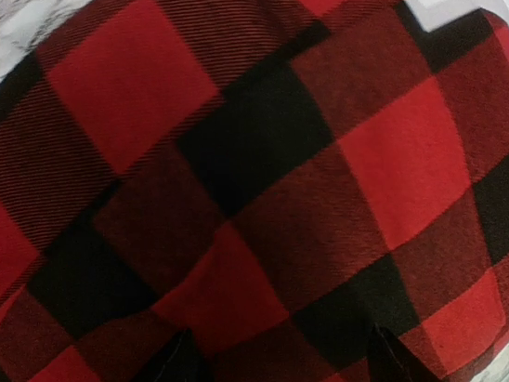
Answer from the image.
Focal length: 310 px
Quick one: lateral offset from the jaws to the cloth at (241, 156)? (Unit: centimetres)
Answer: 1.1cm left, approximately.
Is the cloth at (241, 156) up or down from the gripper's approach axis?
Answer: Go up.
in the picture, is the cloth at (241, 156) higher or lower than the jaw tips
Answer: The cloth at (241, 156) is higher in the picture.
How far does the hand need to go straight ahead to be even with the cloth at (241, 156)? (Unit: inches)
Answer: I'd say 0.7in.
